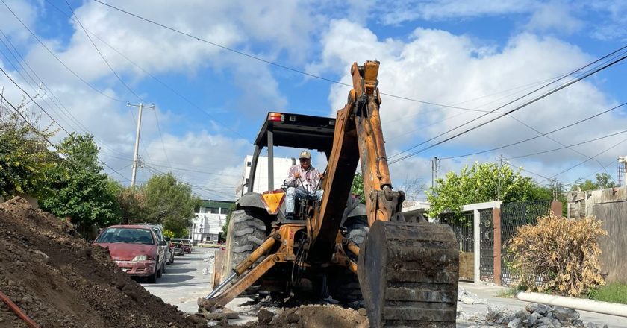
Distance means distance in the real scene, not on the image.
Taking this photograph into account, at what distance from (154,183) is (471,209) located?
4377 centimetres

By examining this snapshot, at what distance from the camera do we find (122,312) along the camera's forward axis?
6246mm

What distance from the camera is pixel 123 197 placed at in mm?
40656

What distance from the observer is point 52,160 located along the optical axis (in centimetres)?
1784

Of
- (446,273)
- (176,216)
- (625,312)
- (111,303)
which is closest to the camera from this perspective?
(446,273)

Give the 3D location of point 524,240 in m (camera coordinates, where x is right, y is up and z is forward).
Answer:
(5.27, -1.91, 14.62)

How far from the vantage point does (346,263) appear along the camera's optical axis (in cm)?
808

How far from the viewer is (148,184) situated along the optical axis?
5869cm

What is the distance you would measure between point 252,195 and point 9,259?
3.98 meters

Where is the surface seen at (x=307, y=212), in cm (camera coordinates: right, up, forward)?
(-9, -69, 841)

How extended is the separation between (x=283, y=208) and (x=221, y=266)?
91.4 inches

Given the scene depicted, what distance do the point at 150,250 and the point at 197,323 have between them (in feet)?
29.5

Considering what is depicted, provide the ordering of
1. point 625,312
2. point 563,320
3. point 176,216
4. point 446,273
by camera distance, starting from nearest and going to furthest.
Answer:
point 446,273 → point 563,320 → point 625,312 → point 176,216

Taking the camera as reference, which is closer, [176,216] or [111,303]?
[111,303]

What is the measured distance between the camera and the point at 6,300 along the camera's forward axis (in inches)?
172

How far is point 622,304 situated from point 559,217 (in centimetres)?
364

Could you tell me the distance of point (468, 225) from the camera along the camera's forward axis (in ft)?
68.0

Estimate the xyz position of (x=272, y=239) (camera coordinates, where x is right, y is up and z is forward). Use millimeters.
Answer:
(-586, -1071, 8266)

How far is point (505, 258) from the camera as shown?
683 inches

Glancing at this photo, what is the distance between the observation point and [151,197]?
55844 mm

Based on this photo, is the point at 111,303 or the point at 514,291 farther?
the point at 514,291

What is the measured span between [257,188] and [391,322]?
9064 millimetres

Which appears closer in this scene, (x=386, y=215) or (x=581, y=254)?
(x=386, y=215)
